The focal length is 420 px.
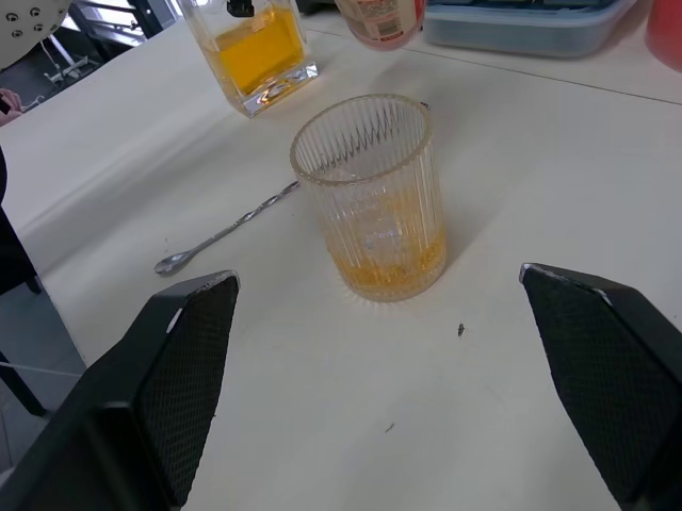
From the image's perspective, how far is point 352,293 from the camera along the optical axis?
0.249 meters

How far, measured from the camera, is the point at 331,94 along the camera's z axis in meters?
0.402

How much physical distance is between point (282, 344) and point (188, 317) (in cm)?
17.1

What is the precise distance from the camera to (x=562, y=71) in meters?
0.329

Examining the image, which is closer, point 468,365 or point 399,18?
point 468,365

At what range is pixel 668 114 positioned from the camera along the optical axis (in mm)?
272

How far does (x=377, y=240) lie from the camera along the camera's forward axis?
201mm

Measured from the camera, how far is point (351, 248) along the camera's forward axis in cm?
21.2

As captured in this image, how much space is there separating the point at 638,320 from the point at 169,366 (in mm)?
77

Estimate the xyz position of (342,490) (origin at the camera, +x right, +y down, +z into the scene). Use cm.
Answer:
(0.2, 10.4, 18.1)

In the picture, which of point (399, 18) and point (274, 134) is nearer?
point (399, 18)

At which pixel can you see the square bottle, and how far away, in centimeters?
(257, 48), 38.0 centimeters

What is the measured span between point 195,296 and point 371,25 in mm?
283

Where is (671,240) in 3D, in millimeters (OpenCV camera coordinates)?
(174, -6, 214)

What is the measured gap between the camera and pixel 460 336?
0.702ft

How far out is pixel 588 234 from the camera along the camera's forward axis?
0.231 metres

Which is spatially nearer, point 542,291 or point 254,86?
point 542,291

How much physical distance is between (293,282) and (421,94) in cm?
21.1
